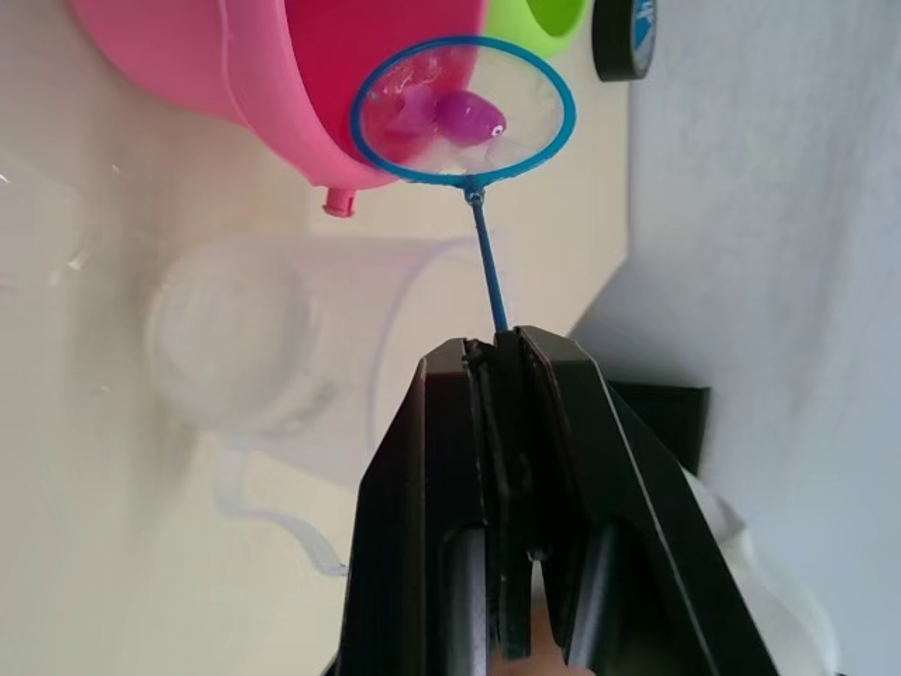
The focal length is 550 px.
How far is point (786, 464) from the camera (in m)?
0.84
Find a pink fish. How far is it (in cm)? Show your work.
Position in the image: (469, 114)
Opposite edges: (445, 137), (455, 90)
Size in pixels = √((455 - 445)² + (137 - 90)²) = 48 px
Physical size ≈ 1.5 cm
Depth = focal length · physical size / size in pixels = 550 · 1.5 / 48 = 17.2 cm
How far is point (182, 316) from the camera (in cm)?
21.3
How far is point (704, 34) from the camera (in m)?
0.63
